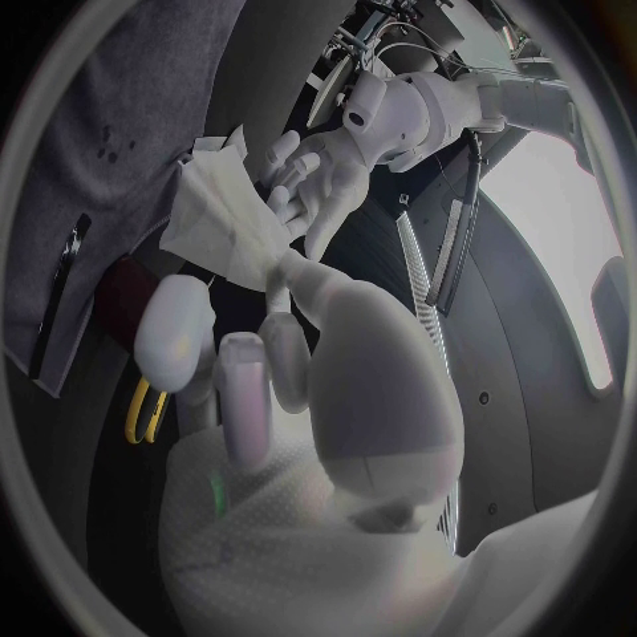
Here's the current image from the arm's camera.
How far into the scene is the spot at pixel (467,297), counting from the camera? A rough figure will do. About 1.1 meters
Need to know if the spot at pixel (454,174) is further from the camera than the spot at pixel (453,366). Yes
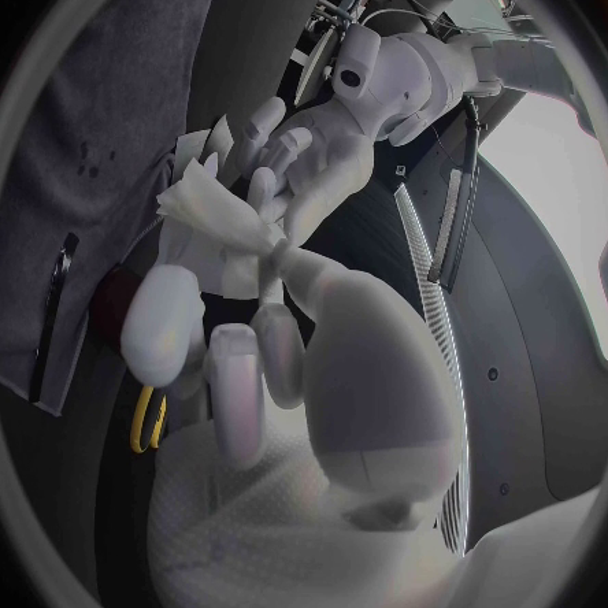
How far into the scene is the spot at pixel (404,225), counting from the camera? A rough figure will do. About 1.8 meters
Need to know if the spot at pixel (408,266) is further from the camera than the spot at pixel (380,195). No
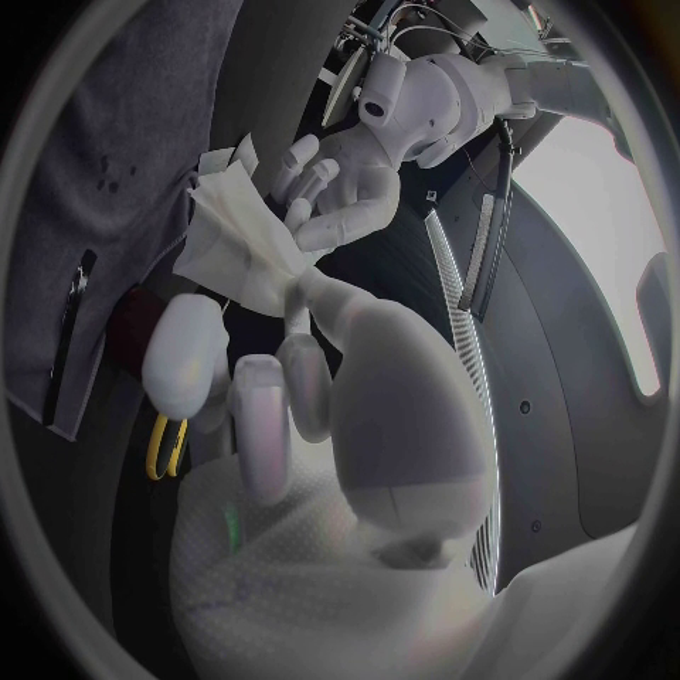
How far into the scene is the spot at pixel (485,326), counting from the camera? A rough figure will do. About 1.2 meters
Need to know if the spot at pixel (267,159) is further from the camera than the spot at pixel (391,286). No
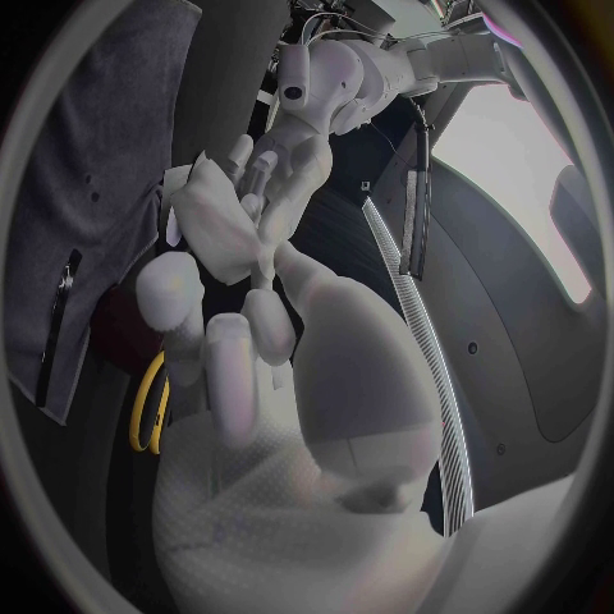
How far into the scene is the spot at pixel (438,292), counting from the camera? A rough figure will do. About 1.1 meters
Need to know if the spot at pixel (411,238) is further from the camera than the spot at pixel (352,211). No
